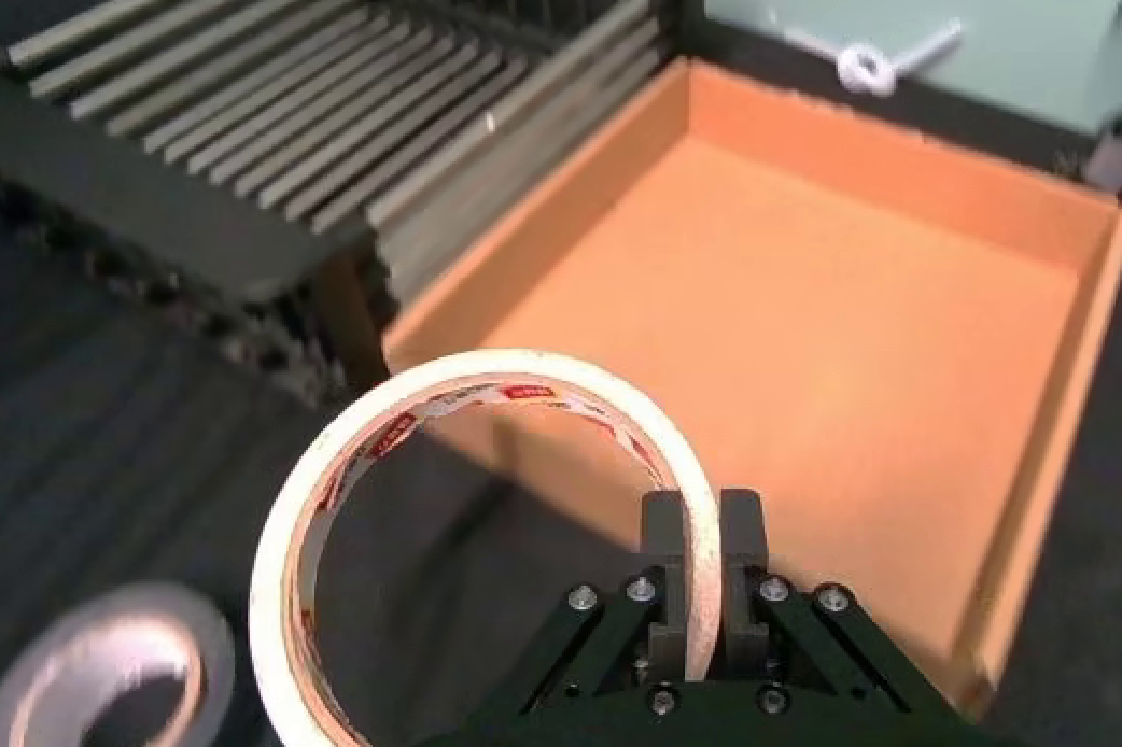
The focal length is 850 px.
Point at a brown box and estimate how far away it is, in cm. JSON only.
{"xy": [795, 285], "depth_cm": 34.3}
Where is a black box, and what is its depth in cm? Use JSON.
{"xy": [362, 95], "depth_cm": 43.1}
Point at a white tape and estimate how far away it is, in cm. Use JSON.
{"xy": [485, 537], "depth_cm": 26.6}
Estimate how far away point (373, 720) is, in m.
0.23
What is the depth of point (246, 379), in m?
0.31
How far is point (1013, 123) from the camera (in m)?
0.42
